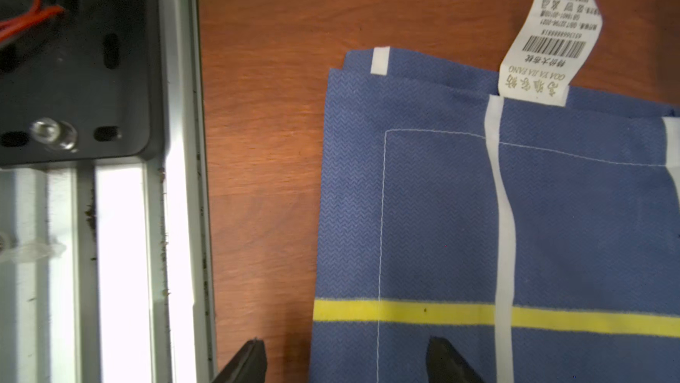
<question>how far left right up down to get on the white printed care label located at (548, 52)
A. 10 cm to the right, then 10 cm up
B. 10 cm to the right, then 10 cm down
C. 10 cm to the left, then 10 cm up
D. 10 cm to the left, then 10 cm down</question>
<answer>A. 10 cm to the right, then 10 cm up</answer>
<question>How far must the jaws travel forward to reach the level of the white printed care label located at (548, 52)?
A. 19 cm
B. 10 cm
C. 35 cm
D. 5 cm</question>
<answer>B. 10 cm</answer>
